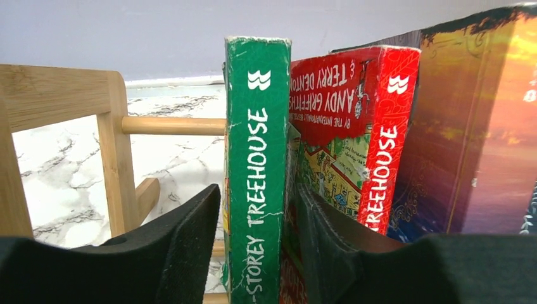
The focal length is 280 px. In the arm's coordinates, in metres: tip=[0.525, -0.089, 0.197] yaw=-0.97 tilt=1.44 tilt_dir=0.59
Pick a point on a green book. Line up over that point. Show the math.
Green book: at (258, 56)
Going straight down, the gripper lands at: (257, 189)
Gap right in the image ≈ -0.006 m
Gap up in the image ≈ 0.011 m
Image right, in the arm's axes = (cos(yaw), sin(yaw)) = (cos(-0.97), sin(-0.97)) = (0.565, -0.825)
Image up, in the arm's axes = (-sin(yaw), cos(yaw)) = (0.825, 0.565)
Move = gap right * image right + gap up * image up = -0.006 * (0.565, -0.825) + 0.011 * (0.825, 0.565) = (0.006, 0.011) m
New position = tip + move = (0.525, -0.089) + (0.006, 0.011) = (0.531, -0.078) m
Distance to move = sqrt(0.006^2 + 0.011^2) = 0.013 m
Lined up before the move (within 0.02 m)? 0.013 < 0.02, so yes
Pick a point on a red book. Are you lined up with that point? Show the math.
Red book: at (351, 96)
Going straight down, the gripper lands at: (257, 189)
Gap right in the image ≈ 0.032 m
Gap up in the image ≈ 0.012 m
Image right, in the arm's axes = (cos(yaw), sin(yaw)) = (cos(-0.97), sin(-0.97)) = (0.565, -0.825)
Image up, in the arm's axes = (-sin(yaw), cos(yaw)) = (0.825, 0.565)
Move = gap right * image right + gap up * image up = 0.032 * (0.565, -0.825) + 0.012 * (0.825, 0.565) = (0.028, -0.020) m
New position = tip + move = (0.525, -0.089) + (0.028, -0.020) = (0.553, -0.109) m
Distance to move = sqrt(0.028^2 + (-0.020)^2) = 0.034 m
Lined up (within 0.02 m)? 0.034 >= 0.02, so no
